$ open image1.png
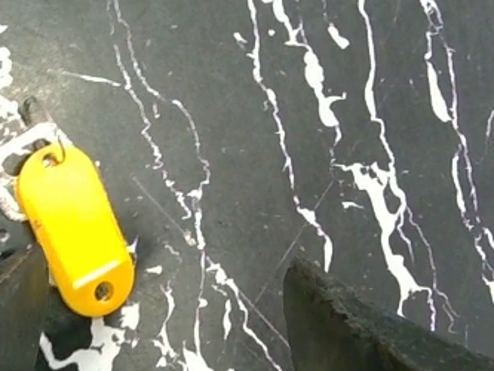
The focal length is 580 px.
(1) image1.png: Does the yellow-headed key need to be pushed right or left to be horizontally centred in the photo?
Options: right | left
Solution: right
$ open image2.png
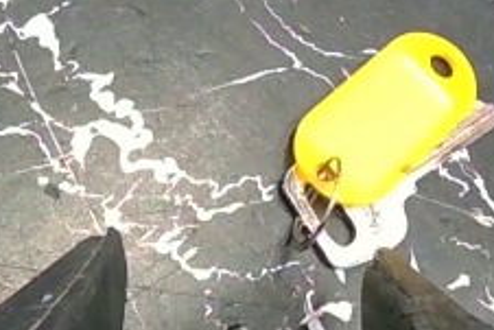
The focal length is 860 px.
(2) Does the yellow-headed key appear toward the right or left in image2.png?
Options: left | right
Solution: right
